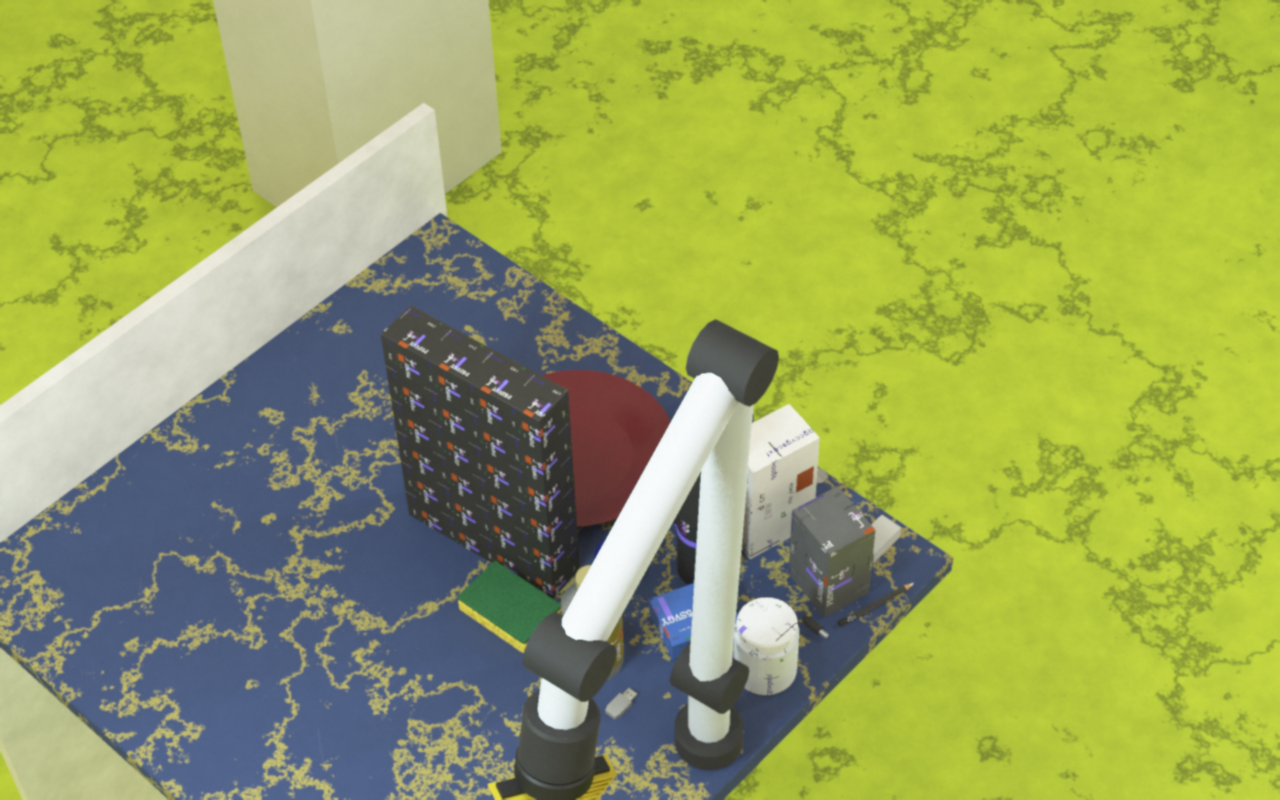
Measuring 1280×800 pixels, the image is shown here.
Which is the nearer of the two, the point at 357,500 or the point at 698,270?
the point at 357,500

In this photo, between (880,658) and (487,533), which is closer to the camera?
(487,533)

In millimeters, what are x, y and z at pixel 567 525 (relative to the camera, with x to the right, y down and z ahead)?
(-81, 140, 2515)

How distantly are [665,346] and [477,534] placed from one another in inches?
53.78

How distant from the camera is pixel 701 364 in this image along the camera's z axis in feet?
6.525

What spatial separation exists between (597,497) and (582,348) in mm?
241

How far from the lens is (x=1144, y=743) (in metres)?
3.381

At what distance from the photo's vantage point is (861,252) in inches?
159.21

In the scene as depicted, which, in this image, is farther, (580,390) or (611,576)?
(580,390)

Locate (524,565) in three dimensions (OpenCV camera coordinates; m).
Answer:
(-0.132, 0.189, 2.565)

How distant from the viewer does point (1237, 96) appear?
4.290 meters

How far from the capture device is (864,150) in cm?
421.3

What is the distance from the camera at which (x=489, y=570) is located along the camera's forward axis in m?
2.574

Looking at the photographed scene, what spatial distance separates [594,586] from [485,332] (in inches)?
35.72

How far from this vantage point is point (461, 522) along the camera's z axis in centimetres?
258.9

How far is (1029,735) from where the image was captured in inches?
133.60

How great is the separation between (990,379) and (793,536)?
1397 mm
